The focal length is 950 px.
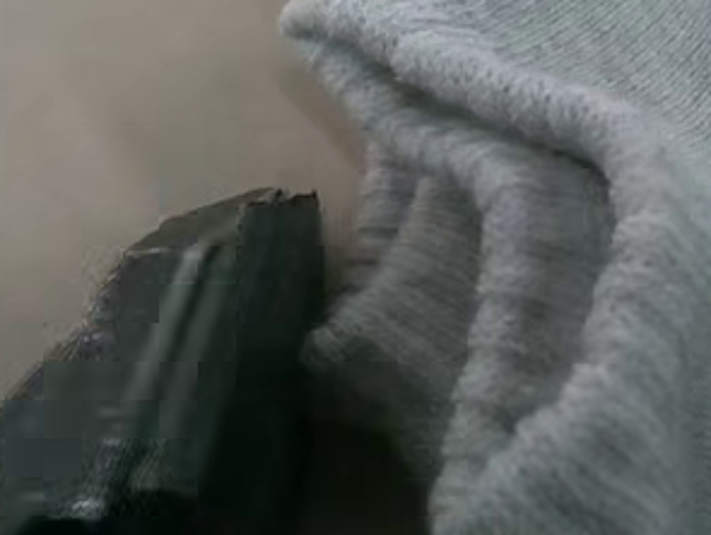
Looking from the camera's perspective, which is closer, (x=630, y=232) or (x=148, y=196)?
(x=630, y=232)

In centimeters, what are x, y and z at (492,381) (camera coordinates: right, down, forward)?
(1.0, 0.8, 7.2)

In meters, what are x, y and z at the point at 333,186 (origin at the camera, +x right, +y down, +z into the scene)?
(-0.002, -0.009, 0.103)

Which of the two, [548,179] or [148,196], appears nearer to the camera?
[548,179]

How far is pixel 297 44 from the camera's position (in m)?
0.100

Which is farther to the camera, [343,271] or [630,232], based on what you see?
[343,271]

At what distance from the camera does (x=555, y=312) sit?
7.6 cm

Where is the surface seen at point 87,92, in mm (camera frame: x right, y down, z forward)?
(-30, -20, 112)

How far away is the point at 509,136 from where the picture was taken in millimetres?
87

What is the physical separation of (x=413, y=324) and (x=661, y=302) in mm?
22

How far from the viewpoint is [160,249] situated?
78 millimetres

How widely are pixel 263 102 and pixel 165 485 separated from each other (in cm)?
5.7

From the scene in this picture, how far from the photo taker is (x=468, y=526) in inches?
2.57

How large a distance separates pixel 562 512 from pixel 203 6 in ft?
0.261

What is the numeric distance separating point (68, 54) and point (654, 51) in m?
0.068

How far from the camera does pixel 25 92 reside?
0.112 m

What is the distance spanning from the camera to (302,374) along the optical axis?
0.086 m

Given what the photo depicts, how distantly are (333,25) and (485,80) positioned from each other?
0.058 ft

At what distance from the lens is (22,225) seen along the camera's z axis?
10.4cm

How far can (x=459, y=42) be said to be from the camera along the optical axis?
90 mm
